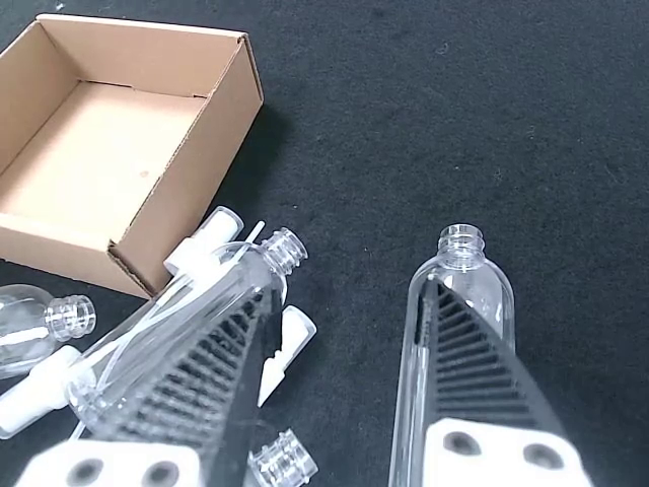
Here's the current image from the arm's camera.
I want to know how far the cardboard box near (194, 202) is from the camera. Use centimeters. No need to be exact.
24 cm
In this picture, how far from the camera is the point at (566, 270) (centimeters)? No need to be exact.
21 cm
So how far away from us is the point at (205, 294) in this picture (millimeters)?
198 mm
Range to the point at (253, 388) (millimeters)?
106 mm
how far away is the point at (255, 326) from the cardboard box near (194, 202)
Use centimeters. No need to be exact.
14 cm
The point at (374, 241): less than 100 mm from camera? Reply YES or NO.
NO
